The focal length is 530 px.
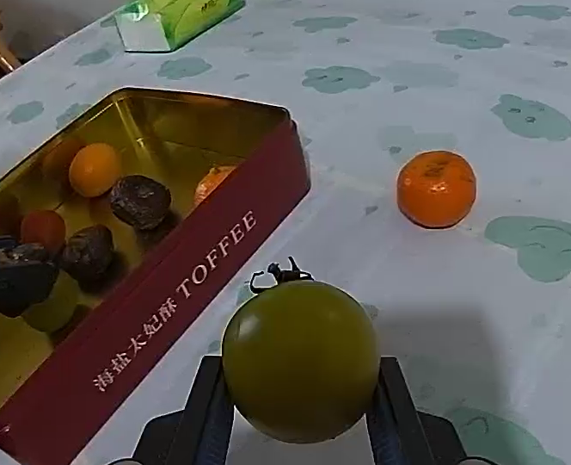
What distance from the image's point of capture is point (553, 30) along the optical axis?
413mm

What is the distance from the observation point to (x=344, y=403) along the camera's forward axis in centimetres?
10.2

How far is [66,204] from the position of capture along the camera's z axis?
370 millimetres

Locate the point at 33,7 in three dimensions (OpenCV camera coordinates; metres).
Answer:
(-1.129, -1.006, 2.026)

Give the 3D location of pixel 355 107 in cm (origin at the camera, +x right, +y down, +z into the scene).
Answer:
(5.1, -9.2, 37.8)

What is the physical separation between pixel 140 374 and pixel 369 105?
0.247 metres

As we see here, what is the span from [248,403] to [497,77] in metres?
0.349

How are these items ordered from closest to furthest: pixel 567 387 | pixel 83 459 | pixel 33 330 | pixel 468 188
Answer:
pixel 567 387
pixel 83 459
pixel 468 188
pixel 33 330

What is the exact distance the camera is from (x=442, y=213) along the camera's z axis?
258 mm

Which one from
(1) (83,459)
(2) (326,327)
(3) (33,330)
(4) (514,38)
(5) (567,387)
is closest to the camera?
(2) (326,327)

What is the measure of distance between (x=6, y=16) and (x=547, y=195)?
284.7 cm

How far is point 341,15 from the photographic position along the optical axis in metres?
0.524

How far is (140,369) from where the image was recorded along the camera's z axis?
239 mm

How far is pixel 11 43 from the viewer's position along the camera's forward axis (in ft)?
8.209

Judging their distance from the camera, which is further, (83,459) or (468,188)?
(468,188)

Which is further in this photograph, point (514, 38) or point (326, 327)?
point (514, 38)

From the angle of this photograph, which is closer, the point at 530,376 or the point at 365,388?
the point at 365,388

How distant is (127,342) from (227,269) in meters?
0.068

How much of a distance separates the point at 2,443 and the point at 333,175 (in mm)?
238

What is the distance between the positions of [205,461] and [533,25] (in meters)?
0.482

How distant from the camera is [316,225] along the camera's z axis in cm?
29.4

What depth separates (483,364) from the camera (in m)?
0.208

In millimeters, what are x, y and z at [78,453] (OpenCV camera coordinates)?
(-96, 102, 217)
